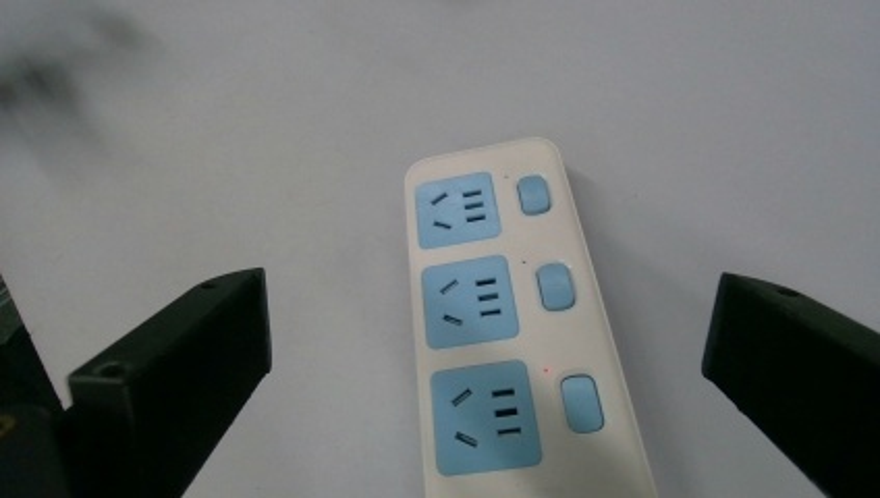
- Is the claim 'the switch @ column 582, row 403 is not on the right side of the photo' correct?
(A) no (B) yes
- (A) no
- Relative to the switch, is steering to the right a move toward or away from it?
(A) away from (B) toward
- (B) toward
